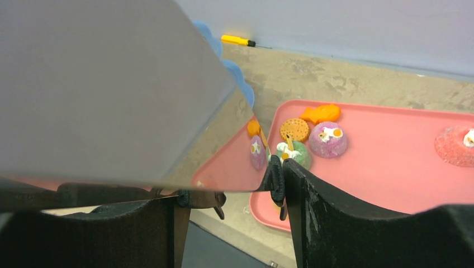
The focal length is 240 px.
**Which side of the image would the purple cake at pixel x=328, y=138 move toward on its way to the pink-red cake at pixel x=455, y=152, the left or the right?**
right

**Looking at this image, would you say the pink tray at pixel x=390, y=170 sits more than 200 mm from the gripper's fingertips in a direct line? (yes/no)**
yes

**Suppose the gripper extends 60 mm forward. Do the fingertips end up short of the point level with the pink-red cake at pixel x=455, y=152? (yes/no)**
yes

